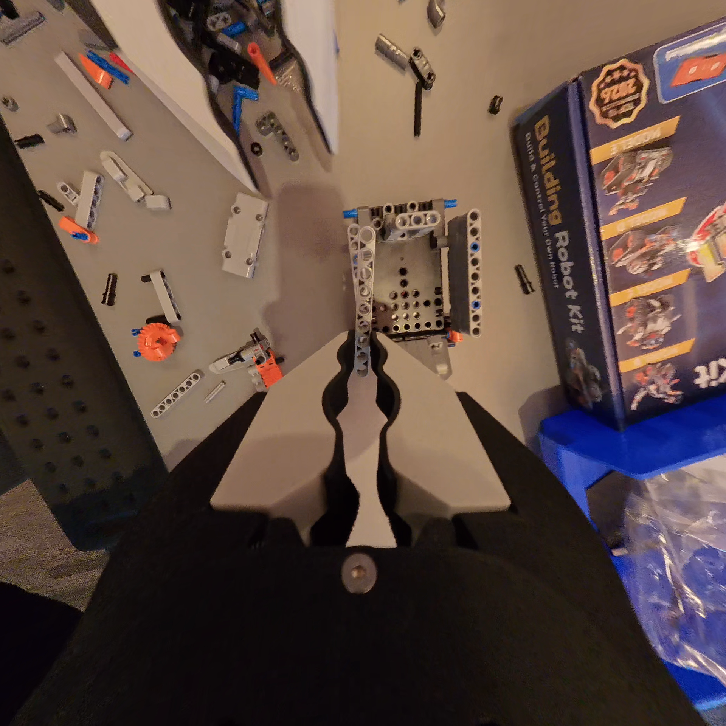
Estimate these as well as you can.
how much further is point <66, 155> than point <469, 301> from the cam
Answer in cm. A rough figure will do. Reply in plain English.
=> Roughly 4 centimetres farther from the camera.
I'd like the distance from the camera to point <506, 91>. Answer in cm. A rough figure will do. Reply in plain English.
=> 21 centimetres or so.
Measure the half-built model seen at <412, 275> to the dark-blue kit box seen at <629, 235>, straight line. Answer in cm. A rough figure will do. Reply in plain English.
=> 13 centimetres or so.
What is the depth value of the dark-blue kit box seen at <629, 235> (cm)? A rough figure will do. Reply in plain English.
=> Looks like 18 centimetres.
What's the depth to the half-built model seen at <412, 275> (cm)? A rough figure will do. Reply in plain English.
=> 21 centimetres.
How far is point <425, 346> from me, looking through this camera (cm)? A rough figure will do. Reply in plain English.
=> Somewhere near 21 centimetres.
